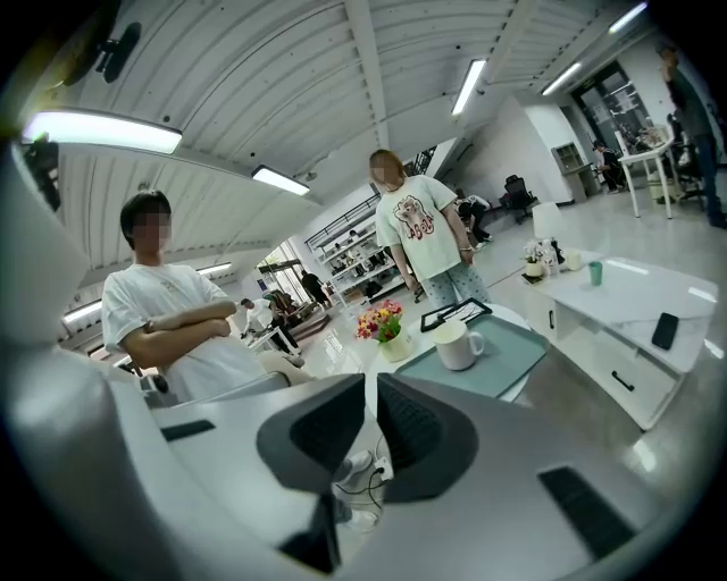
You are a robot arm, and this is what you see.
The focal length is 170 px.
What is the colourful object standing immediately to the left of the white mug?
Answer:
A pot of flowers
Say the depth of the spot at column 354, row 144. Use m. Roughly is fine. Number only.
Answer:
2.5
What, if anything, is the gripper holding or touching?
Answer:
The gripper does not appear to be holding or touching anything.
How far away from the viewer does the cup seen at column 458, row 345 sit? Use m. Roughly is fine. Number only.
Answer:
0.3
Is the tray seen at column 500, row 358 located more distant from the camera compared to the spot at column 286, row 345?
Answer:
No
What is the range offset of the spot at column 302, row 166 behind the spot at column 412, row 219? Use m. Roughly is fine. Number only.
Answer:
1.4
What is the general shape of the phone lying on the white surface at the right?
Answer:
A rectangle with rounded corners
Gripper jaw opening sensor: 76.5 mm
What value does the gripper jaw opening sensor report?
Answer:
The gripper jaw opening sensor reports 76.5 mm.
